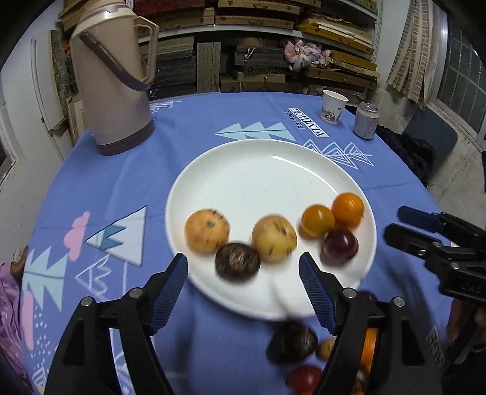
- I need to know which of the white plate and the dark red fruit at 340,245 is farther from the camera.
(A) the white plate
(B) the dark red fruit
- (A)
- I need to know which of the speckled yellow-orange fruit at 207,231 and the beige thermos jug is farther from the camera.
(A) the beige thermos jug
(B) the speckled yellow-orange fruit
- (A)
- I need to know which of the blue patterned cloth and the small orange fruit at 317,221 is farther from the camera.
(A) the blue patterned cloth
(B) the small orange fruit
- (A)
- I need to know which of the paper cup and the dark brown wrinkled fruit at 238,261 is farther from the camera.
(A) the dark brown wrinkled fruit
(B) the paper cup
- (B)
- What's the minimum gripper opening that fits around the dark brown wrinkled fruit at 238,261?
(A) 8 cm
(B) 4 cm
(C) 1 cm
(D) 2 cm
- (B)
- Wider than 2.5 cm? I mean the pale yellow spotted fruit at 274,238.
(A) Yes
(B) No
- (A)
